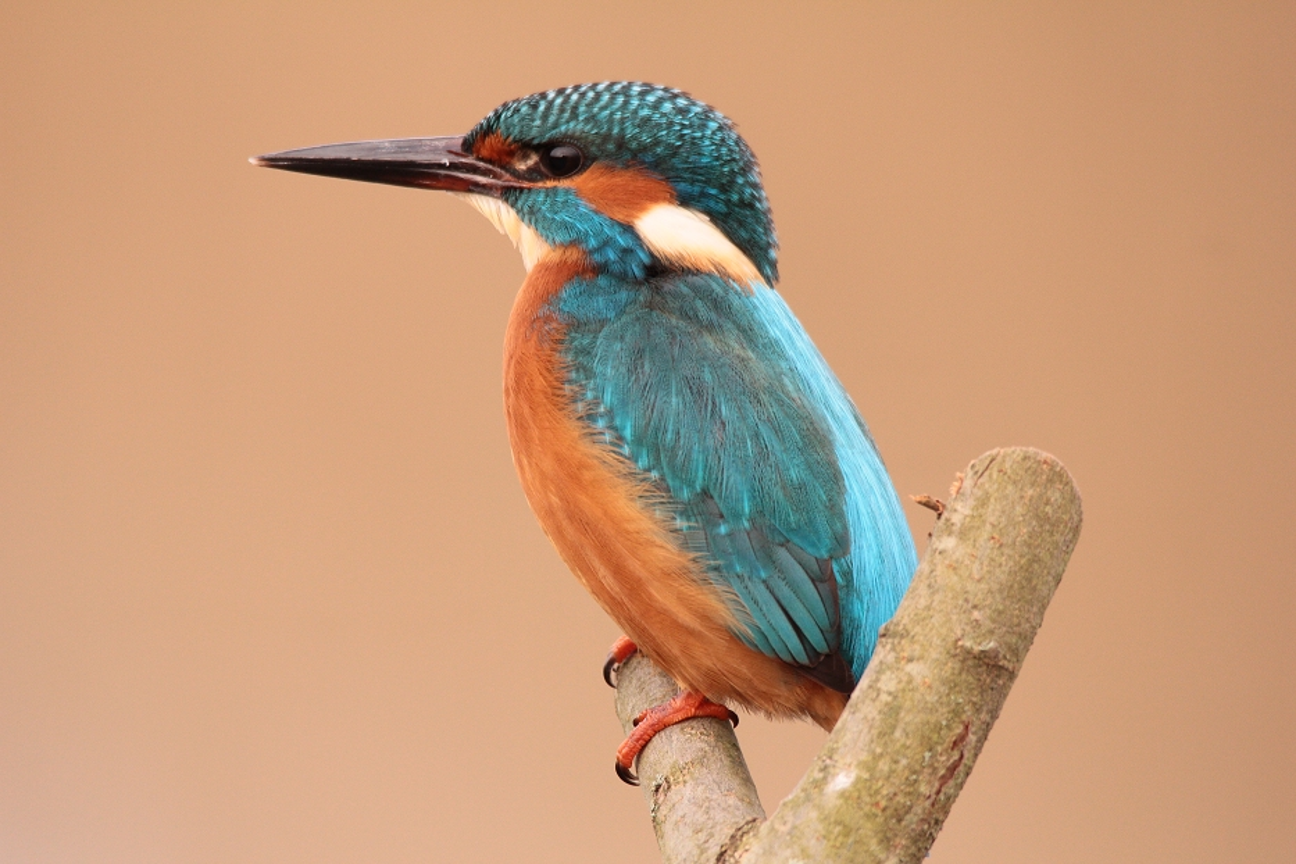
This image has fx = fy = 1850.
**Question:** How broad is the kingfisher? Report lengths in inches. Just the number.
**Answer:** 2.0

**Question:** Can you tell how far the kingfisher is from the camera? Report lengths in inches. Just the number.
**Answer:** 11.6

